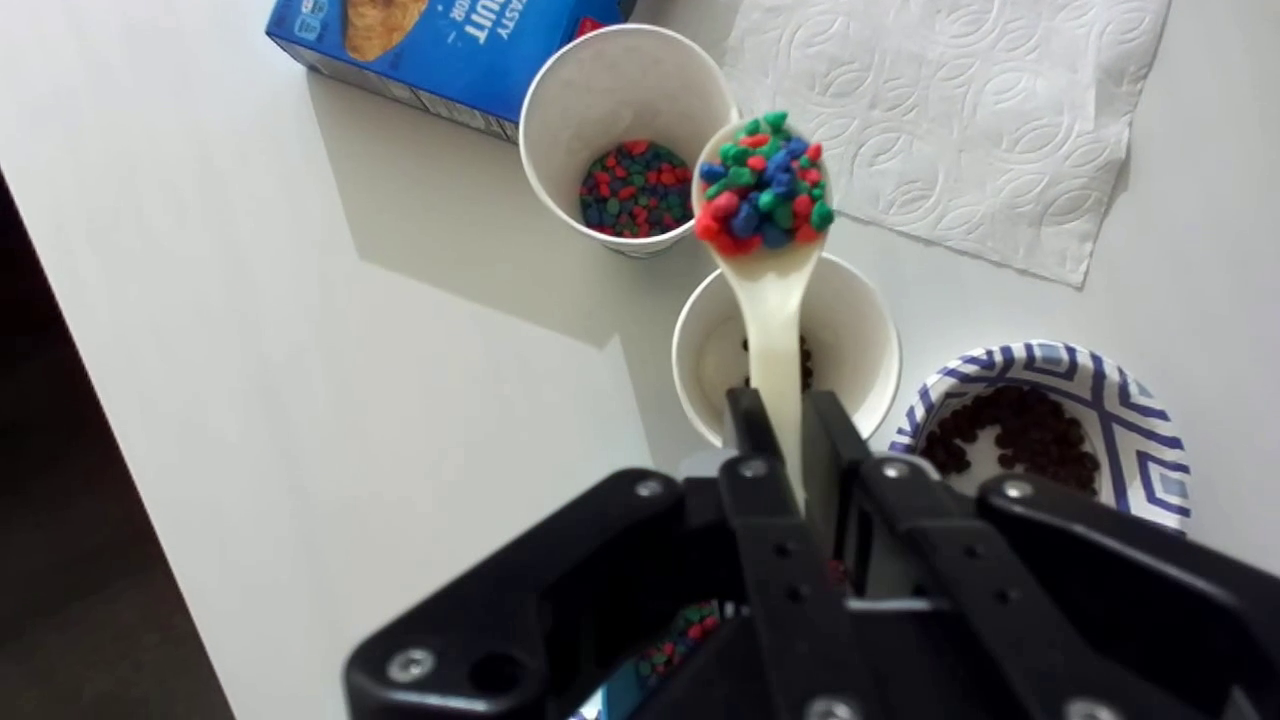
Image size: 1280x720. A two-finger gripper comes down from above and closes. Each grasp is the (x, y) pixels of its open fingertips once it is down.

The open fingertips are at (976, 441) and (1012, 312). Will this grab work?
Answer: Yes

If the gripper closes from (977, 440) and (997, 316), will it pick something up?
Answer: Yes

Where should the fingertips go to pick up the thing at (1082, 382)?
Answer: [[1003, 450], [1135, 348]]

